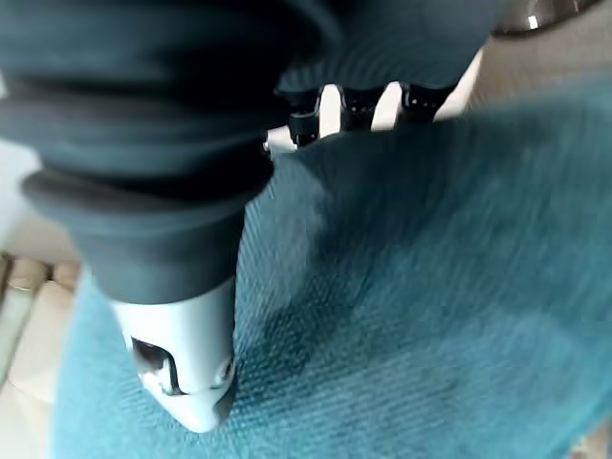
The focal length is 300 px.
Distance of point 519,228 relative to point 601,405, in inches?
About 2.2 in apart.
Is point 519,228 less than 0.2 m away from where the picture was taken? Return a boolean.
true
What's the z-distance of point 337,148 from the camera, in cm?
Maybe 13.4 cm.
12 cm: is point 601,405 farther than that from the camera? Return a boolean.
false
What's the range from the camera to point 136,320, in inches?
About 2.5 in.
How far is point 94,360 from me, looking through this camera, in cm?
It's about 17.1 cm away.
